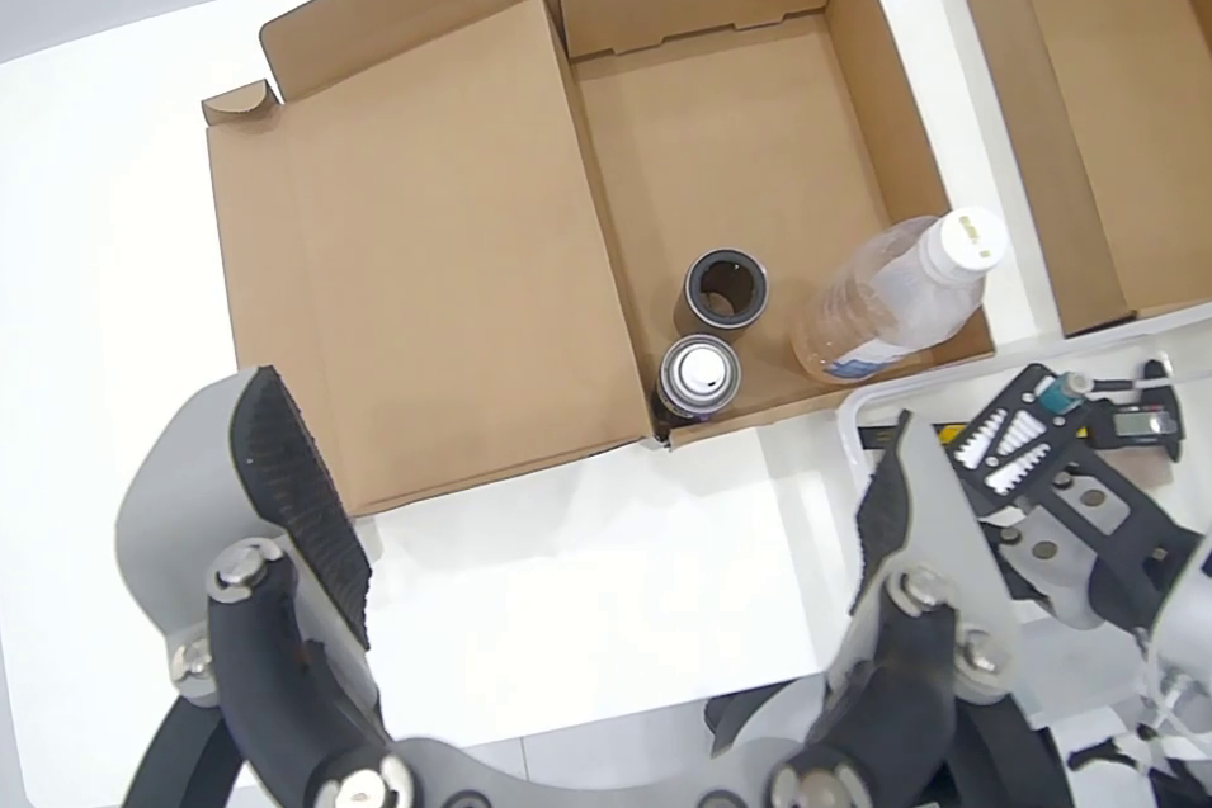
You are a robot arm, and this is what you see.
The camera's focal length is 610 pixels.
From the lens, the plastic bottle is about 27.8 centimetres away.
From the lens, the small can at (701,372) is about 32.7 centimetres away.
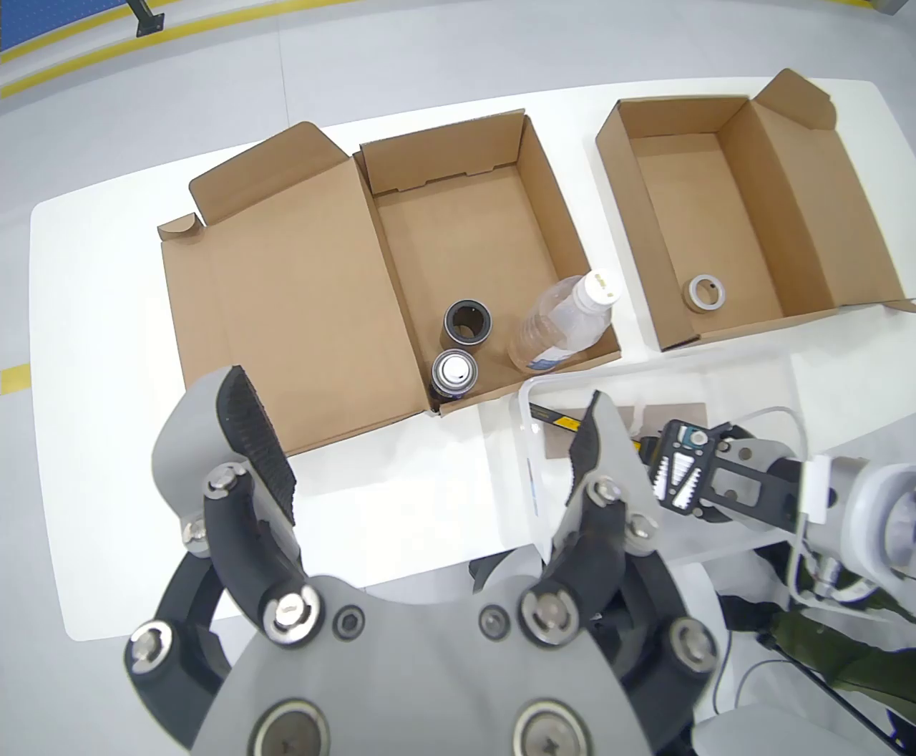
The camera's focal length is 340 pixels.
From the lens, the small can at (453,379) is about 32.0 centimetres away.
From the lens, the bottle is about 27.7 centimetres away.
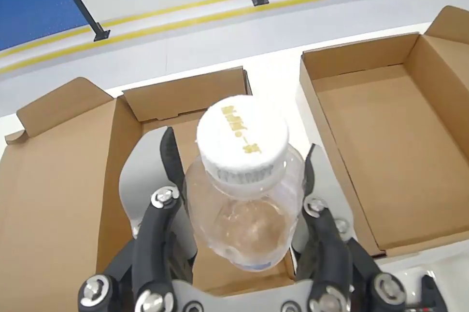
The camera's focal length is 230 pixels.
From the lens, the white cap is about 8.7 centimetres away.
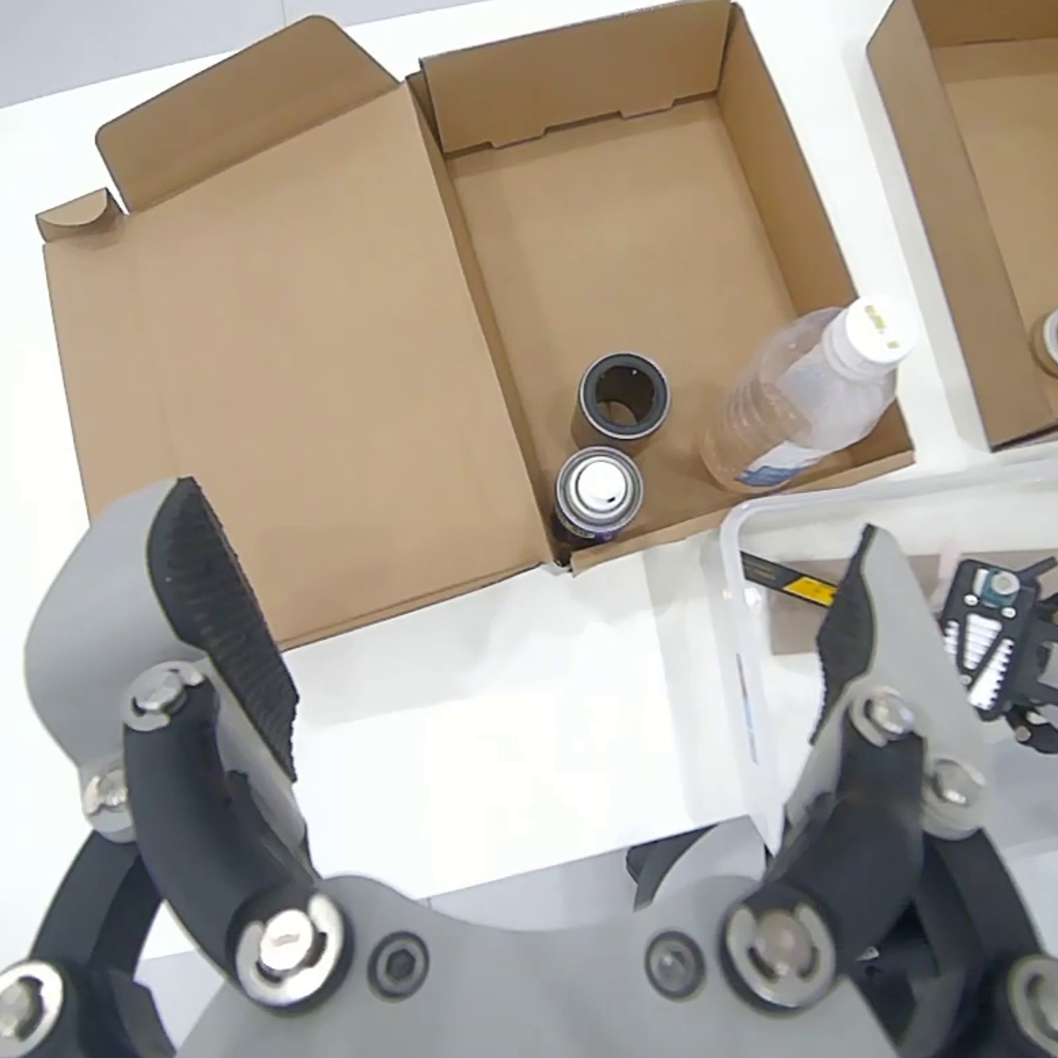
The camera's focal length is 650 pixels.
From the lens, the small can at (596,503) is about 32.0 centimetres away.
